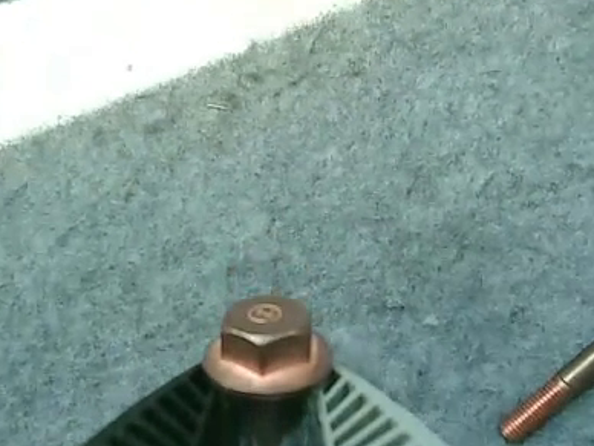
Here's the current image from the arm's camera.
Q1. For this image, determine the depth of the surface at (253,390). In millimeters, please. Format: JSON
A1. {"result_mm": 109}

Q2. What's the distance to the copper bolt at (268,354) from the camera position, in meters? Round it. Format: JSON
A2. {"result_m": 0.11}

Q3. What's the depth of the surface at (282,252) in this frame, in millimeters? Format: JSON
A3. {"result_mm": 272}

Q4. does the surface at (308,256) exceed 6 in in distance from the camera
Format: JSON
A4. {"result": true}

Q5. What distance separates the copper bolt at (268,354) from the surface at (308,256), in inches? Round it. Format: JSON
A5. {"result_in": 6}

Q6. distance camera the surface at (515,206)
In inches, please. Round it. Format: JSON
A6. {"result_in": 10}

